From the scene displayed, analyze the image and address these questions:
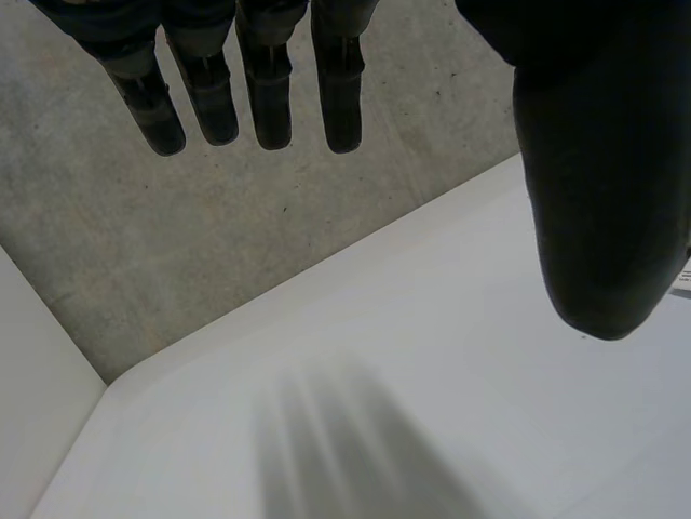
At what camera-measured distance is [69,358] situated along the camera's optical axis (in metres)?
0.559

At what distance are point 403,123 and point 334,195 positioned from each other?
161mm

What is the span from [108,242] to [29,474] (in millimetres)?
307

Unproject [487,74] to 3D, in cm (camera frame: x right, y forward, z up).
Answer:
(23.5, 70.3, 31.5)

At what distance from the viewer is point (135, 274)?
2.016 feet

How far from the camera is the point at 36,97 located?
543 millimetres

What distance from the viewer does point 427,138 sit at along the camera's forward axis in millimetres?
696

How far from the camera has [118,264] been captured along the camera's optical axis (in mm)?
606

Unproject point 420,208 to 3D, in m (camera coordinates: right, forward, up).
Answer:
(0.123, 0.705, 0.091)

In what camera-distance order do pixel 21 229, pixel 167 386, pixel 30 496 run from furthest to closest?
1. pixel 21 229
2. pixel 167 386
3. pixel 30 496

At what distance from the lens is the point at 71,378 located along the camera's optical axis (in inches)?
21.23

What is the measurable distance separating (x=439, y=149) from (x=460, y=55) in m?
0.153

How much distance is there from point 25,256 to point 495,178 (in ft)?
2.263

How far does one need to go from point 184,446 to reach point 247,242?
352mm

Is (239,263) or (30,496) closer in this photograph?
(30,496)

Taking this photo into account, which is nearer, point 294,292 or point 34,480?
point 34,480

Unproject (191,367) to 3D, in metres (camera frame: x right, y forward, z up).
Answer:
(-0.184, 0.501, -0.123)

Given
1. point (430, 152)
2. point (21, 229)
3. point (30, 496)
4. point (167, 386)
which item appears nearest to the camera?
point (30, 496)

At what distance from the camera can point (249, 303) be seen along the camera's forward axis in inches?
25.55

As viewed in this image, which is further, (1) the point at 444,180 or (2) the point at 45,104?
(1) the point at 444,180

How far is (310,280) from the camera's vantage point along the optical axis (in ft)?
2.033

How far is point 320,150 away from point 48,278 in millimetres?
428

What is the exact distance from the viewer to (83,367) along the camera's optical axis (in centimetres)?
58.1
